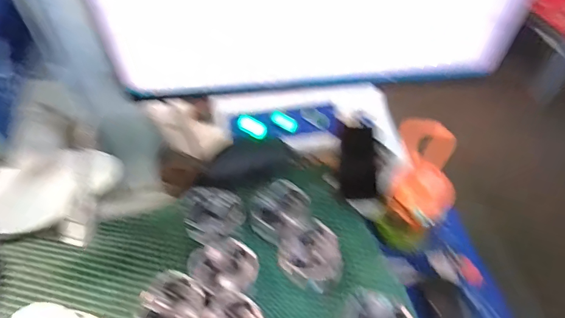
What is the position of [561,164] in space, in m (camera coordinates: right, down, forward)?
(1.334, 0.028, 2.035)

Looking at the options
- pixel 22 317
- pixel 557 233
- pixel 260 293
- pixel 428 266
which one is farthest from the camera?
pixel 557 233

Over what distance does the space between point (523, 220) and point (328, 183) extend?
1.782m

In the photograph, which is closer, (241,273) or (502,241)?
(241,273)

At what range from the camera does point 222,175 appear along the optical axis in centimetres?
72.8

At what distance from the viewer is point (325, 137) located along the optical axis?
0.768 metres

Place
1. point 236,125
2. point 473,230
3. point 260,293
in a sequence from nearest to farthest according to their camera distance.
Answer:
1. point 260,293
2. point 236,125
3. point 473,230

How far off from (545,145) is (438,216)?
69.32 inches

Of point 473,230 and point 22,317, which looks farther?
point 473,230

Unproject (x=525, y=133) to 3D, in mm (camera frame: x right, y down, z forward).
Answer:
(1170, -122, 2054)

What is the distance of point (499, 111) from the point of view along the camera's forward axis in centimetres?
208.8

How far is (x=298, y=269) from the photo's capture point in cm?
61.1

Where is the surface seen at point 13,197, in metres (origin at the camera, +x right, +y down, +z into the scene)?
(-0.328, 0.046, 0.519)

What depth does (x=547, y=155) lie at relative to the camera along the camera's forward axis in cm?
205.2

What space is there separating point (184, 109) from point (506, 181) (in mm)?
1931

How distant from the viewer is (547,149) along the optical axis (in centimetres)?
204.4

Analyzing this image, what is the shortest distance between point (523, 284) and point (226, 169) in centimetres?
188.5

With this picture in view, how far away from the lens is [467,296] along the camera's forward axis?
0.658m

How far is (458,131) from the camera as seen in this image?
2.202 m

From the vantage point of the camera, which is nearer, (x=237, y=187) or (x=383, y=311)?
(x=383, y=311)

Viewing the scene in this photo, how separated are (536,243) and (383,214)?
69.36 inches

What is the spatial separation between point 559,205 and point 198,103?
6.459 ft

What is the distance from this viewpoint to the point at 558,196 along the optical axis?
2.038 m
